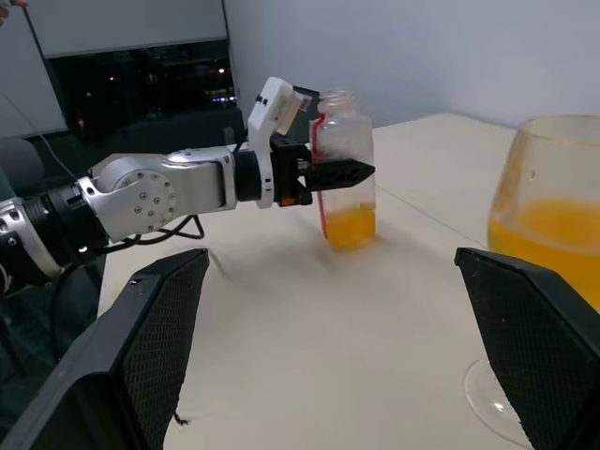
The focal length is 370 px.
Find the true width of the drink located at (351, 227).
about 5.5 centimetres
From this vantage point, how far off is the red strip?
about 34.3 centimetres
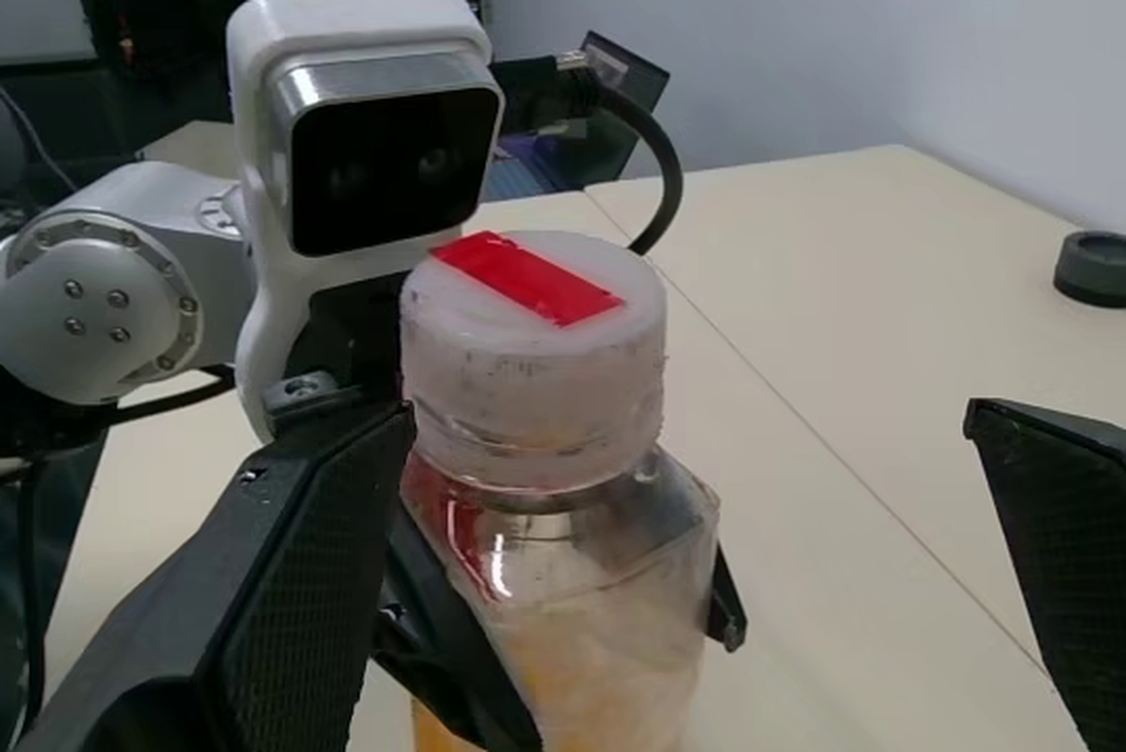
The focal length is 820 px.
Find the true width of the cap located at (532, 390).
about 4.1 centimetres
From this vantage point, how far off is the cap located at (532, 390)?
about 11.5 centimetres
